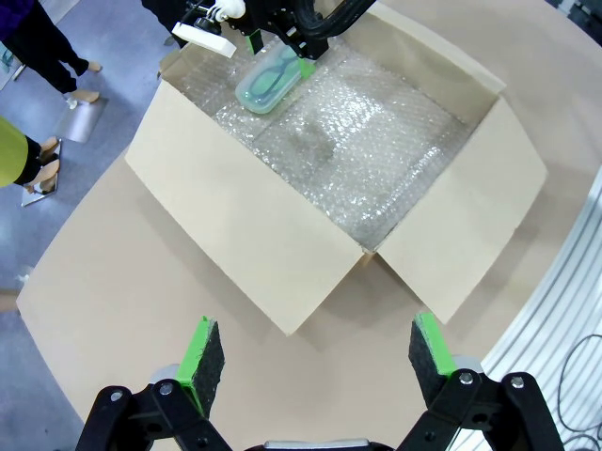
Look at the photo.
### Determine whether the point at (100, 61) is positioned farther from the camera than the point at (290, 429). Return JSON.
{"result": true}

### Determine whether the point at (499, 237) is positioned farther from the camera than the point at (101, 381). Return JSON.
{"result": false}

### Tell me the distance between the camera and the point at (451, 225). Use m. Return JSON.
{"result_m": 0.32}

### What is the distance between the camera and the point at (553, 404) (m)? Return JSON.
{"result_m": 0.34}

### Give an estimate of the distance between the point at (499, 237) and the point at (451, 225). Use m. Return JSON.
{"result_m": 0.08}

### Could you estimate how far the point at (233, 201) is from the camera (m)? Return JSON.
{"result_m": 0.37}

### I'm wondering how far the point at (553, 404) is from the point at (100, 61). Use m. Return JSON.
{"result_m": 2.58}

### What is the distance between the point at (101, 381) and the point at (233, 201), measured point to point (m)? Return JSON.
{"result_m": 0.35}

